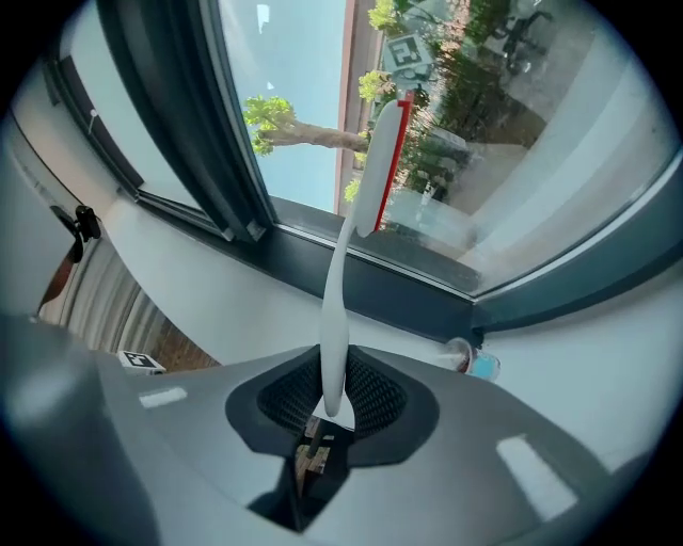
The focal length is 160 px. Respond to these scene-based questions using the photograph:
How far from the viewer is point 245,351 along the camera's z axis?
0.316 metres

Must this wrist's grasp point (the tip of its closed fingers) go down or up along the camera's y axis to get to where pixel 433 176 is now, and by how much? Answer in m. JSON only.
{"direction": "up", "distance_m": 0.178}

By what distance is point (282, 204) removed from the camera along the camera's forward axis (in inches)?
14.18

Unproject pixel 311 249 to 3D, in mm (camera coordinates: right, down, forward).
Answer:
(-75, -47, 387)

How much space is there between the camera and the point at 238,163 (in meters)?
0.232

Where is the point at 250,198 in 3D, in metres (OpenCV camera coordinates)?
(-0.202, -0.153, 0.312)

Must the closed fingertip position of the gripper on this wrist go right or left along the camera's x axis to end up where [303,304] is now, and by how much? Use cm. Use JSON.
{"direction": "left", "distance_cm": 8.4}

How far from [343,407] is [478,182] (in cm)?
46.0

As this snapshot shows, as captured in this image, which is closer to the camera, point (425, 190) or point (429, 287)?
point (425, 190)

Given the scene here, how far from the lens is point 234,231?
0.354 metres

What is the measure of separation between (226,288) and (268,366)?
40.2 centimetres

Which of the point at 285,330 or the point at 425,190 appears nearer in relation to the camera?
the point at 425,190

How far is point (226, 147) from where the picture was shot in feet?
0.646

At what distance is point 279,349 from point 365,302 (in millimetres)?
221

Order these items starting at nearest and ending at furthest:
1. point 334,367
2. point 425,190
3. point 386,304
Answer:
point 334,367
point 425,190
point 386,304

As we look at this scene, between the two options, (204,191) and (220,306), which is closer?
(204,191)

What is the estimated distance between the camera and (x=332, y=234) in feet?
1.270

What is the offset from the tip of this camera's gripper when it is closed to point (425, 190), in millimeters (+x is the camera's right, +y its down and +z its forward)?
(129, -167, 101)

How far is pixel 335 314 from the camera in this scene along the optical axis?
95mm

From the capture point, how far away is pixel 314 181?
10.88 inches

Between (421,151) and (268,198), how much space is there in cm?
33.1

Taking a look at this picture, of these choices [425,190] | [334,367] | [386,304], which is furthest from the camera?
[386,304]

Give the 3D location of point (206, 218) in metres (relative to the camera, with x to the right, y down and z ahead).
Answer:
(-0.367, -0.136, 0.352)

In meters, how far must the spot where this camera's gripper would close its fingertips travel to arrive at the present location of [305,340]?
0.269

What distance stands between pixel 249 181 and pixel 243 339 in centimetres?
34.8

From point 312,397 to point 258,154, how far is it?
0.366 m

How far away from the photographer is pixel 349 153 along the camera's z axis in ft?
0.674
